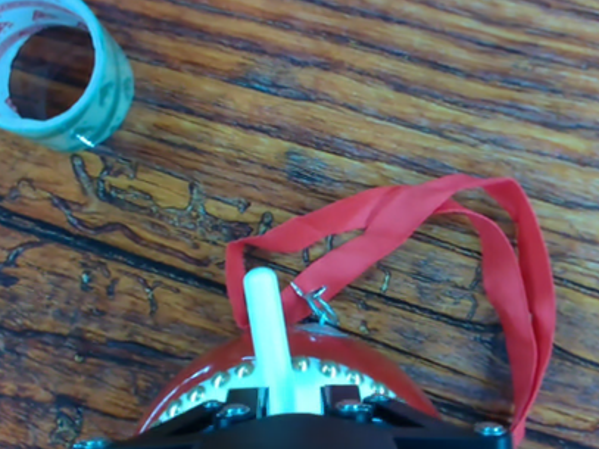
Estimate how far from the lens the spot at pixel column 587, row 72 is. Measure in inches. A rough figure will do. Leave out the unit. 17
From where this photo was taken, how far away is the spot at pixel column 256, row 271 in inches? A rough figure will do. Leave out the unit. 12
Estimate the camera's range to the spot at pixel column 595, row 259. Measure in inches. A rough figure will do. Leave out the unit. 17
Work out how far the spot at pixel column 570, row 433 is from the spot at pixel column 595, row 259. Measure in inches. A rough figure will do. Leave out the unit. 4
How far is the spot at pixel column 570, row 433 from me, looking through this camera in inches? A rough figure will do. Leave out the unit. 16
